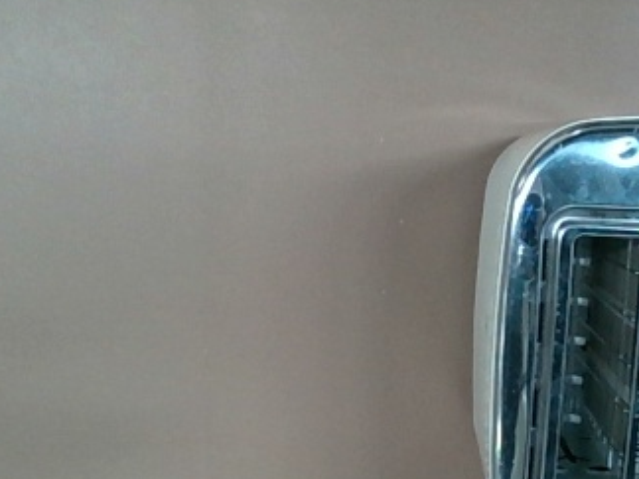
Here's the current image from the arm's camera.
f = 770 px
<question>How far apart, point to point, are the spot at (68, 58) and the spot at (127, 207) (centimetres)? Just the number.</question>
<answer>10.9</answer>
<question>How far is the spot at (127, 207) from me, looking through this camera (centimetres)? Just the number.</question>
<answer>57.6</answer>
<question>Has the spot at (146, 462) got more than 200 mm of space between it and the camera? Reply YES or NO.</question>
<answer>YES.</answer>
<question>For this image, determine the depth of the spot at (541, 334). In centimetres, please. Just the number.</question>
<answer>37.3</answer>
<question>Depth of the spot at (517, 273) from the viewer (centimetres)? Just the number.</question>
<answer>37.1</answer>
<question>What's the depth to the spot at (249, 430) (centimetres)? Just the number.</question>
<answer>58.1</answer>
